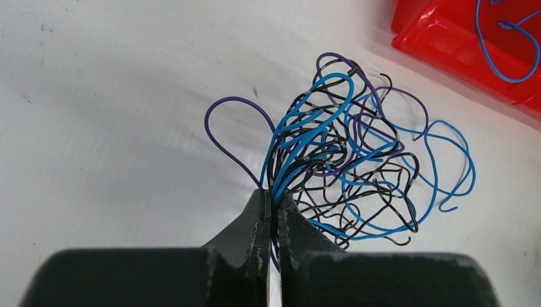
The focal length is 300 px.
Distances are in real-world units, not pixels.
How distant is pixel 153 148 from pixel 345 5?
17.2 cm

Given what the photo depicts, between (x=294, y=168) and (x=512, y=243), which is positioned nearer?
(x=294, y=168)

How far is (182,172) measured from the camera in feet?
0.627

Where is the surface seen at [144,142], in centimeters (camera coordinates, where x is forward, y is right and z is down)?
(18.4, -7.9, -0.7)

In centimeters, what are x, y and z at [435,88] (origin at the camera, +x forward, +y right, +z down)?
(24.5, 13.9, -5.4)

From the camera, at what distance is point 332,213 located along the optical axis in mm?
217

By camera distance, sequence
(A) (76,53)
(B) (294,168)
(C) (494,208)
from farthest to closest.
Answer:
(C) (494,208) > (A) (76,53) > (B) (294,168)

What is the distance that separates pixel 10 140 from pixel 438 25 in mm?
267

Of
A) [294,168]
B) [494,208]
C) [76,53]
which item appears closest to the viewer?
[294,168]

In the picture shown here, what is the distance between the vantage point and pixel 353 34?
22.2cm

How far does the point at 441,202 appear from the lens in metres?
0.250

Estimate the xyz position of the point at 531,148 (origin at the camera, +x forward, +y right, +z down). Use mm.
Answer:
(279, 255, -5)

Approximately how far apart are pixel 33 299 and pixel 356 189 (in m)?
0.211

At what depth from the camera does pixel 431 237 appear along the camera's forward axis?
0.248 metres

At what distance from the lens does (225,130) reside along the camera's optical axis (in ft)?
0.649

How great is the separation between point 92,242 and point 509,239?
354 mm

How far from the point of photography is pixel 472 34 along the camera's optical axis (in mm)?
190

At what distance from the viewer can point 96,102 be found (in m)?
0.177

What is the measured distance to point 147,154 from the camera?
0.607 ft

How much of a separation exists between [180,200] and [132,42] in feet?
0.334

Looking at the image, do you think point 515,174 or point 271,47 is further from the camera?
point 515,174

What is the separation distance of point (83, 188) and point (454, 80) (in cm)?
29.3

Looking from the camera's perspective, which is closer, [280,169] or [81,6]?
[280,169]
